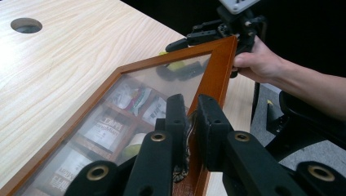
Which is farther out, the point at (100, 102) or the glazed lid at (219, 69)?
The point at (100, 102).

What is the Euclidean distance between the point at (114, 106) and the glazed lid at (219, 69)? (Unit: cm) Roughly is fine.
15 cm.

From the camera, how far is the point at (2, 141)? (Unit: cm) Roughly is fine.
23 cm.

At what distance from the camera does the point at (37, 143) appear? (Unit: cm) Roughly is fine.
25 cm.

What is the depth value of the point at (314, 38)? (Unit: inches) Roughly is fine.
21 in.

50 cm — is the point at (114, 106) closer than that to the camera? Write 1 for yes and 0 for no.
1

